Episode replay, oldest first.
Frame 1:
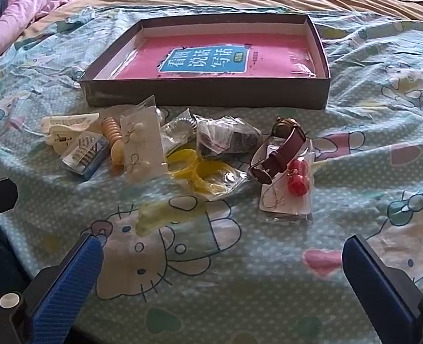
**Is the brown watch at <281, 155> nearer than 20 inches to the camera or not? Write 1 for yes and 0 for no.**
1

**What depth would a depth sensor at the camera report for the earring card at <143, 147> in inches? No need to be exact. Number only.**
10

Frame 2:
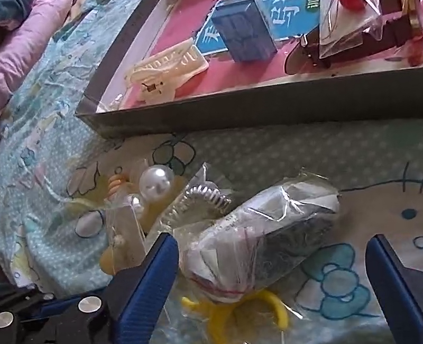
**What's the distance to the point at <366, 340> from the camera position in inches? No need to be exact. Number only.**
4

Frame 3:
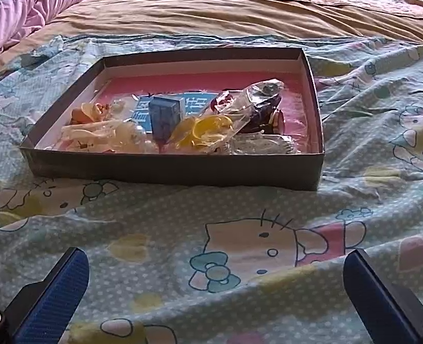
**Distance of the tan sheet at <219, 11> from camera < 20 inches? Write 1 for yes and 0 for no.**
0

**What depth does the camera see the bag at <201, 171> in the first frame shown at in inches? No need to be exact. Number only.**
10

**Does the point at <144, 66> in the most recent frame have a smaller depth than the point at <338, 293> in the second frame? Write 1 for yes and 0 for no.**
0

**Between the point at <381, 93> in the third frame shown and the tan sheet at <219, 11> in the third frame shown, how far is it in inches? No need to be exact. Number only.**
20

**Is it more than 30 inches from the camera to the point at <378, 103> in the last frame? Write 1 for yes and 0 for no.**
0

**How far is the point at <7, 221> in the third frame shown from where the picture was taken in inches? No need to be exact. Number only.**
10

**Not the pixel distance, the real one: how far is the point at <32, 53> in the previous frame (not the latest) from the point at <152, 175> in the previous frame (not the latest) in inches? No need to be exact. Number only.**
25

